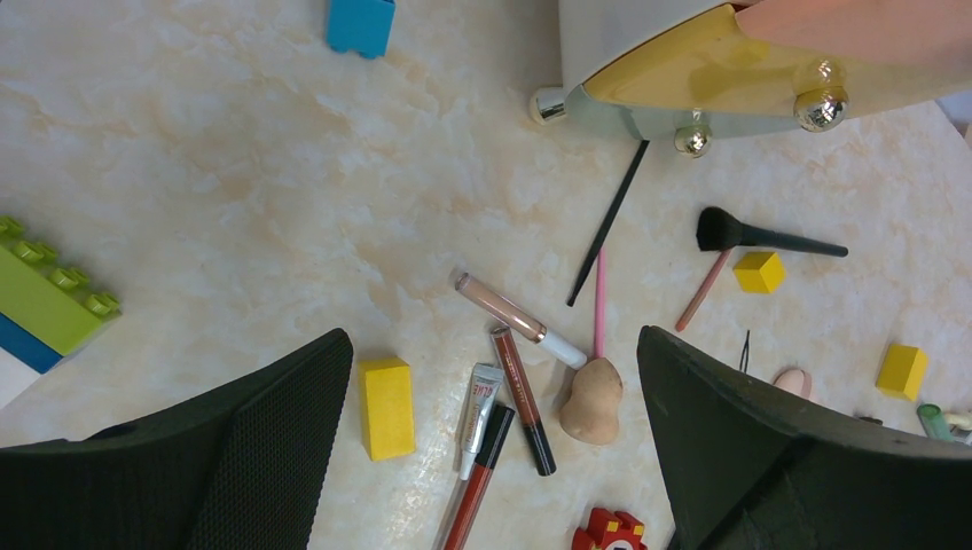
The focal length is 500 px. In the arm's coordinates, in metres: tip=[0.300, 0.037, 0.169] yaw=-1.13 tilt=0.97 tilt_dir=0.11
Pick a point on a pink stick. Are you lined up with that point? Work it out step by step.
Pink stick: pixel (602, 269)
Spot straight below the gripper: (379, 313)
Error right in the picture: about 0.156 m
Error up in the picture: about 0.028 m
Picture right, in the arm's axes = (cos(yaw), sin(yaw)) = (cos(-1.13), sin(-1.13)) = (0.427, -0.904)
Picture up, in the arm's axes = (-sin(yaw), cos(yaw)) = (0.904, 0.427)
Move = error right * picture right + error up * picture up = 0.156 * (0.427, -0.904) + 0.028 * (0.904, 0.427) = (0.092, -0.129) m
Target = tip + move = (0.300, 0.037) + (0.092, -0.129) = (0.392, -0.092) m
Distance to move = sqrt(0.092^2 + (-0.129)^2) = 0.158 m
Lined up (within 0.02 m)? 0.158 >= 0.02, so no
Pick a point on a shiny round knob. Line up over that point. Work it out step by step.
Shiny round knob: pixel (821, 105)
Spot straight below the gripper: (379, 313)
Error right in the picture: about 0.173 m
Error up in the picture: about 0.102 m
Picture right, in the arm's axes = (cos(yaw), sin(yaw)) = (cos(-1.13), sin(-1.13)) = (0.427, -0.904)
Picture up, in the arm's axes = (-sin(yaw), cos(yaw)) = (0.904, 0.427)
Move = error right * picture right + error up * picture up = 0.173 * (0.427, -0.904) + 0.102 * (0.904, 0.427) = (0.166, -0.113) m
Target = tip + move = (0.300, 0.037) + (0.166, -0.113) = (0.466, -0.076) m
Distance to move = sqrt(0.166^2 + (-0.113)^2) = 0.201 m
Lined up before moving (within 0.02 m)? 0.201 >= 0.02, so no
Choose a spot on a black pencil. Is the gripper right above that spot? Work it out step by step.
Black pencil: pixel (636, 160)
Spot straight below the gripper: (379, 313)
Error right in the picture: about 0.183 m
Error up in the picture: about 0.108 m
Picture right, in the arm's axes = (cos(yaw), sin(yaw)) = (cos(-1.13), sin(-1.13)) = (0.427, -0.904)
Picture up, in the arm's axes = (-sin(yaw), cos(yaw)) = (0.904, 0.427)
Move = error right * picture right + error up * picture up = 0.183 * (0.427, -0.904) + 0.108 * (0.904, 0.427) = (0.176, -0.119) m
Target = tip + move = (0.300, 0.037) + (0.176, -0.119) = (0.476, -0.082) m
Distance to move = sqrt(0.176^2 + (-0.119)^2) = 0.212 m
Lined up (within 0.02 m)? 0.212 >= 0.02, so no
